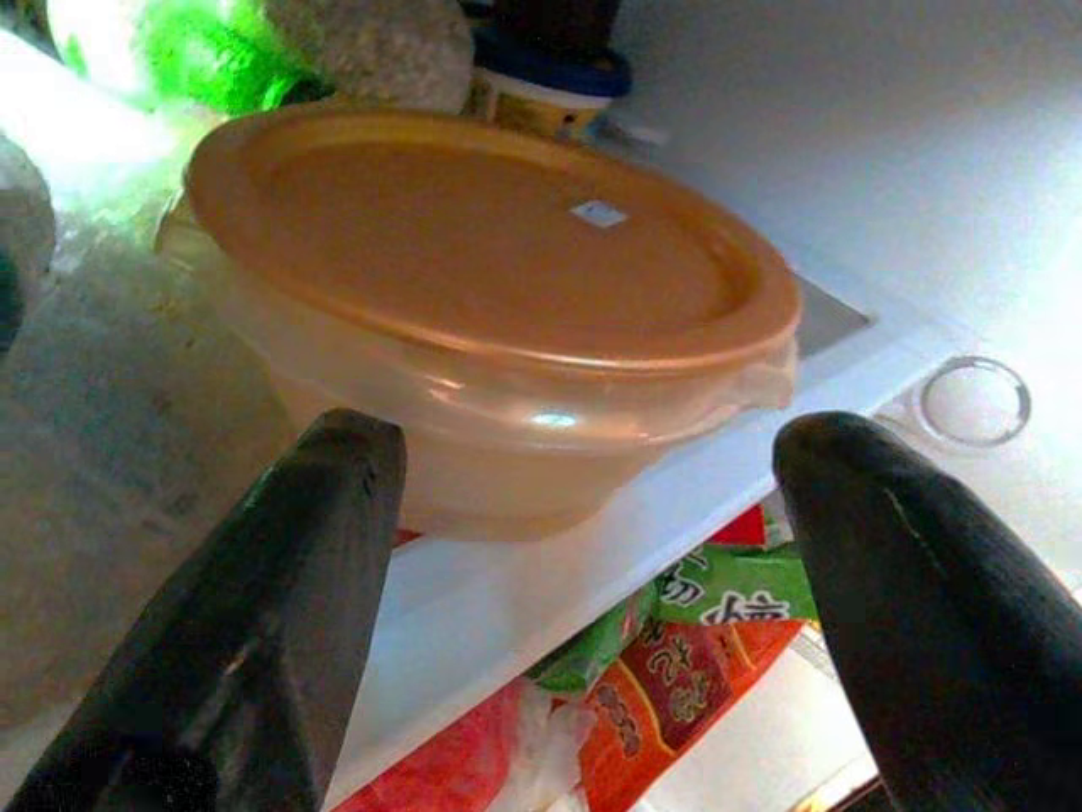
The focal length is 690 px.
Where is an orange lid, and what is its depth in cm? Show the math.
Pixel: (460, 235)
Edges: (190, 168), (797, 320)
Span in the image = √((797 - 190)² + (320 - 168)²) = 626 px
Actual span ≈ 11.9 cm
Distance = focal length × actual span / span in the image = 690 × 11.9 / 626 = 13.1 cm
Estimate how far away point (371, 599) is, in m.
0.09
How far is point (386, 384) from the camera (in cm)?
10.2
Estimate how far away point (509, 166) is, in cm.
18.8
